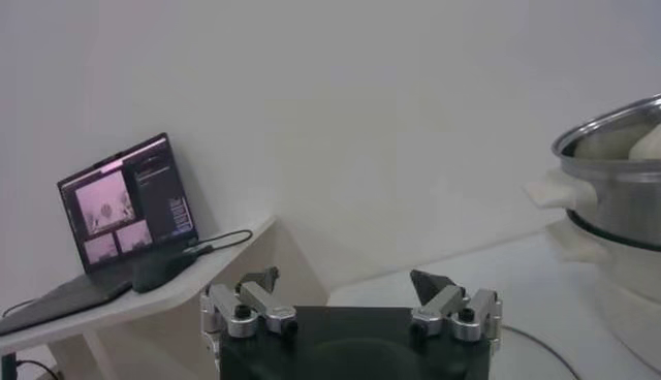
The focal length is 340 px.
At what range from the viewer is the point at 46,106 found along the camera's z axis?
878 millimetres

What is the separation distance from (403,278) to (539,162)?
13.82 inches

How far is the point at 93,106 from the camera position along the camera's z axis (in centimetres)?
84.7

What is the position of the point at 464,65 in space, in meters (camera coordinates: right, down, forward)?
(0.254, -0.247, 0.645)

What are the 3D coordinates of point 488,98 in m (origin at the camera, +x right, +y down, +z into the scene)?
(0.301, -0.185, 0.648)

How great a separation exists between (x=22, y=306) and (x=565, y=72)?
1.541 metres

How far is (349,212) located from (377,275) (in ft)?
0.520

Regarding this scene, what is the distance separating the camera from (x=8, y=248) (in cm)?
101.0

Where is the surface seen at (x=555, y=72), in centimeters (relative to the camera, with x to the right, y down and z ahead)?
(40.8, -22.3, 61.3)

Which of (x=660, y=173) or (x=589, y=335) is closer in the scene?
(x=660, y=173)

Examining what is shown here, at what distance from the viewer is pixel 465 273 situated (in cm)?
63.8

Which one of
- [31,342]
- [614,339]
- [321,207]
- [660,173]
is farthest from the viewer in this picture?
[321,207]

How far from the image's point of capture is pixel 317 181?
75.8 centimetres

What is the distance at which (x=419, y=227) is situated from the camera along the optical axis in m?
0.731

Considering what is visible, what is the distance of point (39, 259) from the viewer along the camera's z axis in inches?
39.00

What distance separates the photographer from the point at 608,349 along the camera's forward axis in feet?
1.194

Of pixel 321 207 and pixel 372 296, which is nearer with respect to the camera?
pixel 372 296

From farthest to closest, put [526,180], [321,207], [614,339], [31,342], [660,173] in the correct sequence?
[321,207] → [526,180] → [31,342] → [614,339] → [660,173]

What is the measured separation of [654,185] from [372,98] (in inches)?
20.08

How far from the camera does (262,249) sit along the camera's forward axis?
82.3 centimetres

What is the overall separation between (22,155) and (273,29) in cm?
79.2

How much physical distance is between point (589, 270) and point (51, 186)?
123.5 centimetres

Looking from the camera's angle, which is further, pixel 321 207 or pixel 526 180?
pixel 321 207
